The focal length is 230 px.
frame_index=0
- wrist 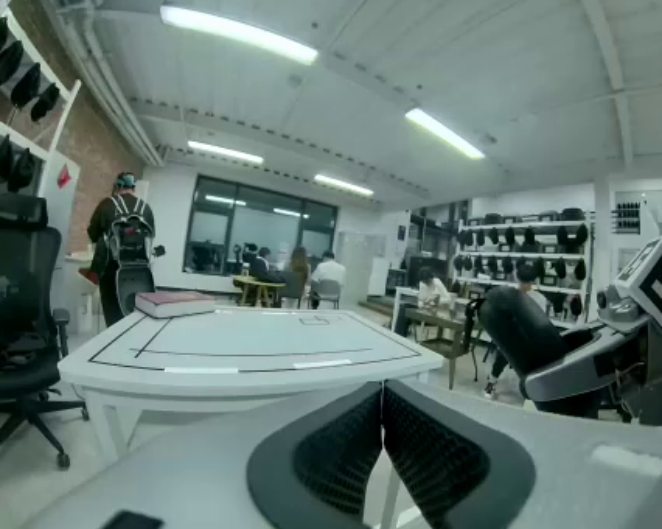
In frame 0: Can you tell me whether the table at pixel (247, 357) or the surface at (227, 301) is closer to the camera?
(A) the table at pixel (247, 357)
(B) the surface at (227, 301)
(A)
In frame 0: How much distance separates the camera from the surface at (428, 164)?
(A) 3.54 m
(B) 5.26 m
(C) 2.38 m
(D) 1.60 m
(A)
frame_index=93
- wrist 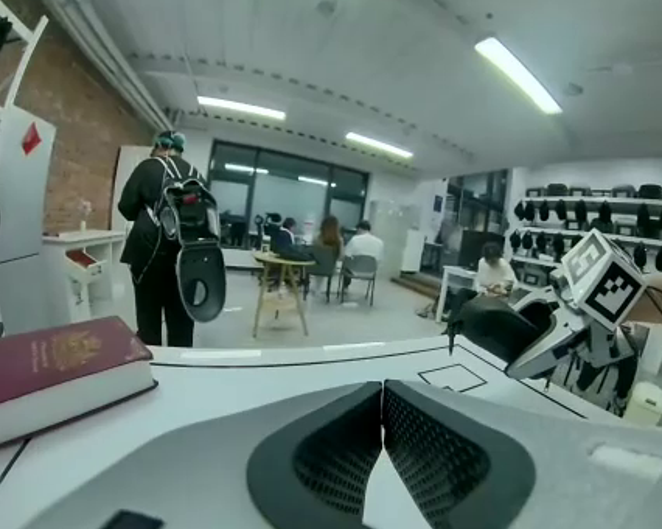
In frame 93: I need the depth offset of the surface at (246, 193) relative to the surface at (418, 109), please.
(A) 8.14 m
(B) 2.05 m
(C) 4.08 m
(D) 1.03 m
(B)
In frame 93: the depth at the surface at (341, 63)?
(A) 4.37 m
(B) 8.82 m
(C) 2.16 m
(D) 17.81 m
(C)
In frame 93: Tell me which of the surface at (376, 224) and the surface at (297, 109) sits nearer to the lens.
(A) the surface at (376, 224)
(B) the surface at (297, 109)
(B)
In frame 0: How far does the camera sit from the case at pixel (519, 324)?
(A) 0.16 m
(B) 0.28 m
(A)
